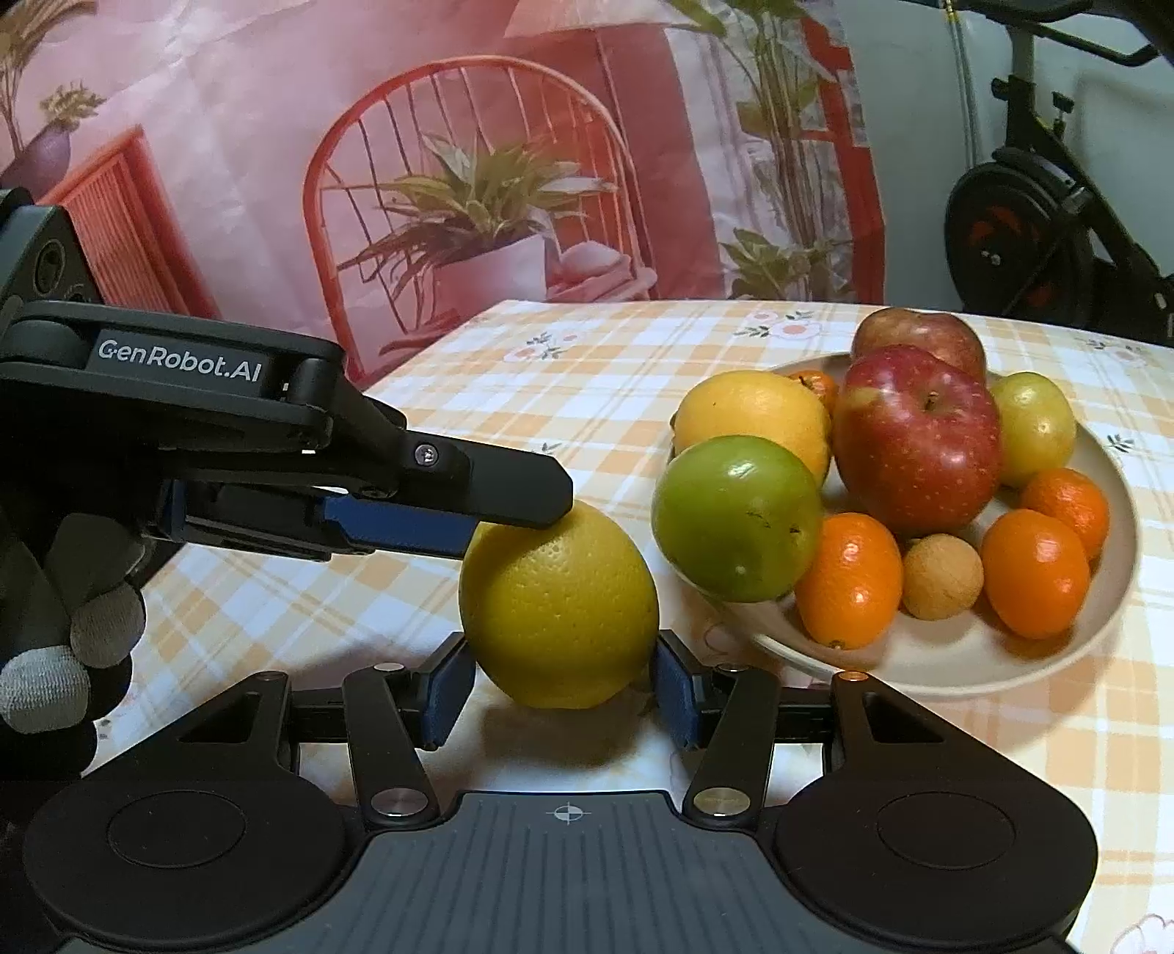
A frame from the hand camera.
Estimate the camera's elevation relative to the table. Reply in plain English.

The lens's height over the table is 14.9 cm.

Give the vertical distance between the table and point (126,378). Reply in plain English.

Relative to the table, the height of point (126,378) is 14.5 cm.

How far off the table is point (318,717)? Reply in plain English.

Point (318,717) is 8.5 cm above the table.

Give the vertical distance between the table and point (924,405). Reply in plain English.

Relative to the table, the height of point (924,405) is 6.1 cm.

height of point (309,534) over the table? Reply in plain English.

Measured up from the table, point (309,534) is at 7.0 cm.

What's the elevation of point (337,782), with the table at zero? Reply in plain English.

Measured up from the table, point (337,782) is at 0.0 cm.

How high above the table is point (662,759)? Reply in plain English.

Measured up from the table, point (662,759) is at 0.0 cm.

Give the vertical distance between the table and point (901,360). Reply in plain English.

Measured up from the table, point (901,360) is at 6.8 cm.

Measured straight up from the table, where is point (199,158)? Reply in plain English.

Relative to the table, the height of point (199,158) is 31.4 cm.

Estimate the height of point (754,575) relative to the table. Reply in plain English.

Relative to the table, the height of point (754,575) is 4.5 cm.

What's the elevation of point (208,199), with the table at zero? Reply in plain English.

Relative to the table, the height of point (208,199) is 26.0 cm.

